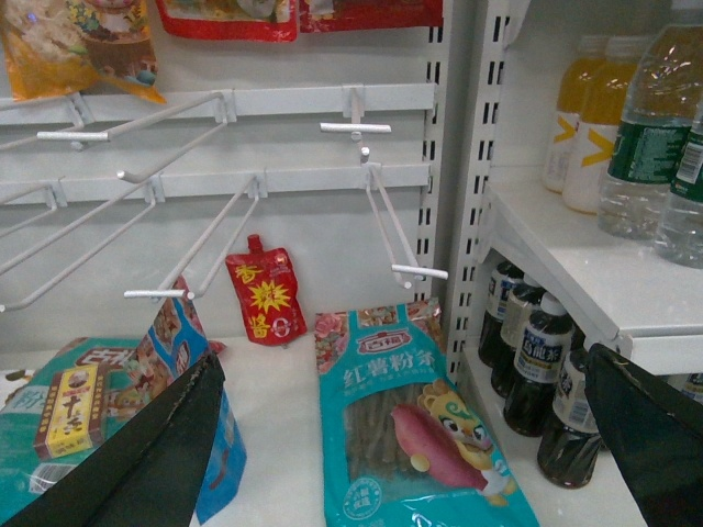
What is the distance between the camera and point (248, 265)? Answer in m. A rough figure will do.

0.65 m.

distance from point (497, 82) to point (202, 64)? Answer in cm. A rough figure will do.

36 cm.

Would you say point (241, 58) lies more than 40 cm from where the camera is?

Yes.

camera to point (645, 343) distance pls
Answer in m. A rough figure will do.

0.32 m.

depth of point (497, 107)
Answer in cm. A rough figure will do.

58 cm.

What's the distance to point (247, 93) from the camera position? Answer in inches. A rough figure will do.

20 in.

